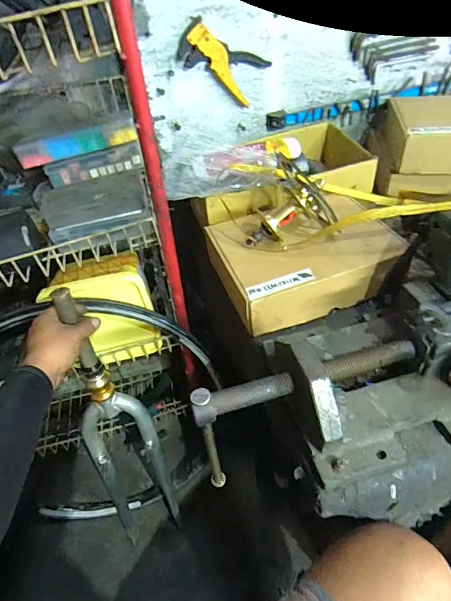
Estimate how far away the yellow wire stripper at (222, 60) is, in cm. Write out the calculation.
Edge pixels: (191, 19), (268, 67)
Actual span ≈ 16.6 cm
Span in pixels = √((268 − 191)² + (67 − 19)²) = 91 px
Focal length ≈ 380 px
Distance from the camera = focal length × actual span ÷ span in pixels = 380 × 16.6 ÷ 91 = 69.3 cm
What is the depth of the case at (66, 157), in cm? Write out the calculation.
Edge pixels: (21, 166), (138, 139)
Actual span ≈ 20.2 cm
Span in pixels = √((138 − 21)² + (166 − 139)²) = 120 px
Distance from the camera = focal length × actual span ÷ span in pixels = 380 × 20.2 ÷ 120 = 64.0 cm
